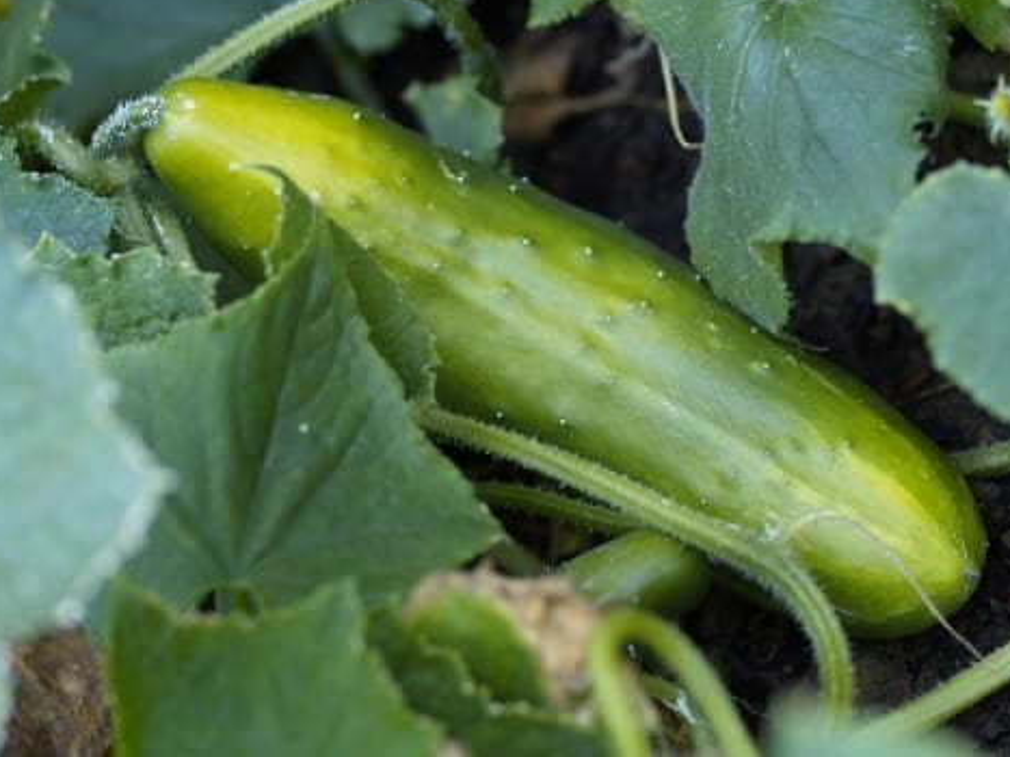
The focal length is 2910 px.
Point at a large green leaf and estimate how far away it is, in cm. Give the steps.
Position in the image: (288, 446)
Opposite edges: (210, 316), (379, 598)
Apparent size = √((379 − 210)² + (598 − 316)²) = 329 px
Physical size ≈ 5.9 cm
Depth = focal length × physical size ÷ apparent size = 2910 × 5.9 ÷ 329 = 52.2 cm
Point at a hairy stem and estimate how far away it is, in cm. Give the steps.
Position in the image: (682, 530)
Opposite edges: (427, 405), (851, 656)
Apparent size = √((851 − 427)² + (656 − 405)²) = 493 px
Physical size ≈ 9.6 cm
Depth = focal length × physical size ÷ apparent size = 2910 × 9.6 ÷ 493 = 56.7 cm
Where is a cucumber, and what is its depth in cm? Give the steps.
Position in the image: (593, 347)
Opposite edges: (165, 94), (976, 574)
Apparent size = √((976 − 165)² + (574 − 94)²) = 942 px
Physical size ≈ 19.7 cm
Depth = focal length × physical size ÷ apparent size = 2910 × 19.7 ÷ 942 = 60.9 cm
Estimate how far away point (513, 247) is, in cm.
61.8
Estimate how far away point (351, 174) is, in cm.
61.9
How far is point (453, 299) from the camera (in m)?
0.613
